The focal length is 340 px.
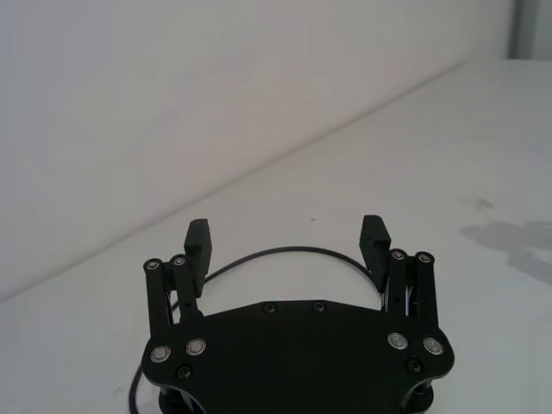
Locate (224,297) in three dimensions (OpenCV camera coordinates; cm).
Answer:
(-5.2, 8.7, 34.3)

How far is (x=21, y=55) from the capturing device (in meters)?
0.352

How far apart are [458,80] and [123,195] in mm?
646

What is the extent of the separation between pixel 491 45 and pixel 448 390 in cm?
82.7

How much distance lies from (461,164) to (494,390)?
289 millimetres

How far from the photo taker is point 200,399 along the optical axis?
8.7 cm

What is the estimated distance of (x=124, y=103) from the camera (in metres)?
0.422

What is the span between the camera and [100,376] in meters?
0.301

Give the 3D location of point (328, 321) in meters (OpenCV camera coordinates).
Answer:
(0.016, 0.035, 0.108)

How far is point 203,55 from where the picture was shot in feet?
1.465

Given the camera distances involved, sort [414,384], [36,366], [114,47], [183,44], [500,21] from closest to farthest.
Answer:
1. [414,384]
2. [36,366]
3. [114,47]
4. [183,44]
5. [500,21]

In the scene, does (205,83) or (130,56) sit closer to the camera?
(130,56)

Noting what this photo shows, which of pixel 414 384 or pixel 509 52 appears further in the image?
pixel 509 52

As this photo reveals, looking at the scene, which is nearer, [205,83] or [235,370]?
[235,370]

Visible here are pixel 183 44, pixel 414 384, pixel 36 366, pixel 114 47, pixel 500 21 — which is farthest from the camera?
pixel 500 21

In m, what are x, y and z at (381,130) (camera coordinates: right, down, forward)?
(0.174, -0.133, 0.562)

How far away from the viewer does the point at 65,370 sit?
31.7 cm

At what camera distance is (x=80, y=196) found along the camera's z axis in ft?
1.450

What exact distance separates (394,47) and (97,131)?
1.708ft

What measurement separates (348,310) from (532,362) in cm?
19.4

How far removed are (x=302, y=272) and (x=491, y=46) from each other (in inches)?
30.15

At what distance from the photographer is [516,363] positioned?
224 mm

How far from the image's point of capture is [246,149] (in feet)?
1.783
